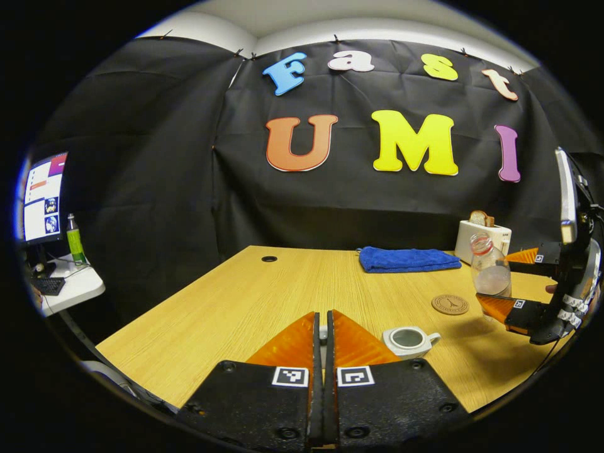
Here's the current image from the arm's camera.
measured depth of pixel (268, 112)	77.4 cm
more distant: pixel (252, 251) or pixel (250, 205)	pixel (250, 205)
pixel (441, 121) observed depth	54.2 cm
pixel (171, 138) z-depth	59.4 cm
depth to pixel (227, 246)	89.0 cm
